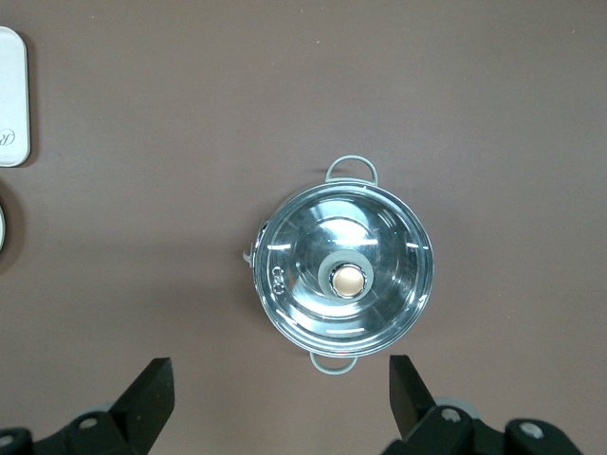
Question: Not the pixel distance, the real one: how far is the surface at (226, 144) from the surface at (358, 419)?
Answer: 52.9 cm

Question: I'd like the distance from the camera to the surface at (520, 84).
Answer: 59.5 cm

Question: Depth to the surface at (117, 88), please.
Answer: 59.5 cm

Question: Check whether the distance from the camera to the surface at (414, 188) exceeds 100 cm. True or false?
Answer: False

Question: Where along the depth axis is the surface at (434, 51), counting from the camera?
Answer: 59.1 cm

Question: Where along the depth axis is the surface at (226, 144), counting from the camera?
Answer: 60.5 cm

